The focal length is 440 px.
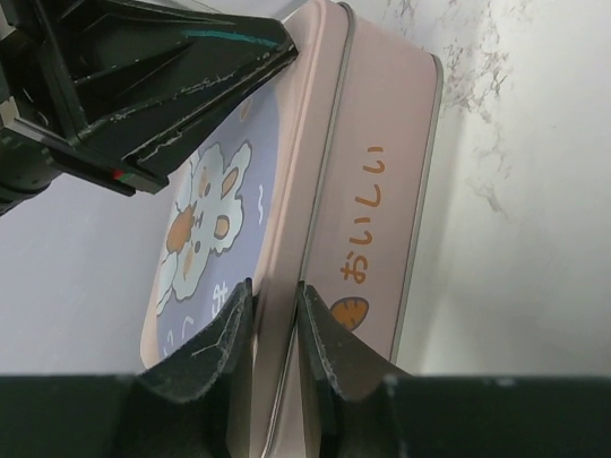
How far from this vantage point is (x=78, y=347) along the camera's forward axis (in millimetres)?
494

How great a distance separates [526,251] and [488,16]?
0.095 metres

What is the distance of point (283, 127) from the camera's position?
16.0cm

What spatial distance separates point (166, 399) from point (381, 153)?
0.138 meters

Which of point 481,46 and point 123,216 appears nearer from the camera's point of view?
point 481,46

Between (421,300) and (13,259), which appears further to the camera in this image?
(13,259)

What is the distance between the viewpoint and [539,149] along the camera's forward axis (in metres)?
0.139

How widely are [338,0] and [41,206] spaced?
1.213 feet

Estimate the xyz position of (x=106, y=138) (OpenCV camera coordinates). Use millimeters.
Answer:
(-72, -33, 157)

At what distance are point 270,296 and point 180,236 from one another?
0.124 m

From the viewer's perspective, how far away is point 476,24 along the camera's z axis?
17.6 cm

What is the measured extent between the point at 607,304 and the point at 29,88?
8.06 inches

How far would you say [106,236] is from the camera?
493 mm

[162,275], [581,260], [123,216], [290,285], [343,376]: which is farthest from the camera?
[123,216]

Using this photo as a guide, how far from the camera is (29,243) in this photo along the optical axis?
0.457m

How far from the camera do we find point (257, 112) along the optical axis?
0.189 metres

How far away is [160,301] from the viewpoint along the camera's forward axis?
25.3 centimetres

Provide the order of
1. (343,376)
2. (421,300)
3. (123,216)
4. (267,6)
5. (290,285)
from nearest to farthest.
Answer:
(343,376)
(290,285)
(421,300)
(267,6)
(123,216)

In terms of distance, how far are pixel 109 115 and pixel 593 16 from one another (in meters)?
0.157

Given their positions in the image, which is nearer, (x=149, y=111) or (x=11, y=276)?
(x=149, y=111)

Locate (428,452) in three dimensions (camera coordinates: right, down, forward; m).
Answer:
(0.008, 0.015, 0.030)

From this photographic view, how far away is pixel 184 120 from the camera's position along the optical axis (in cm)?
16.9

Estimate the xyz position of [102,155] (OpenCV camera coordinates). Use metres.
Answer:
(-0.076, -0.028, 0.163)
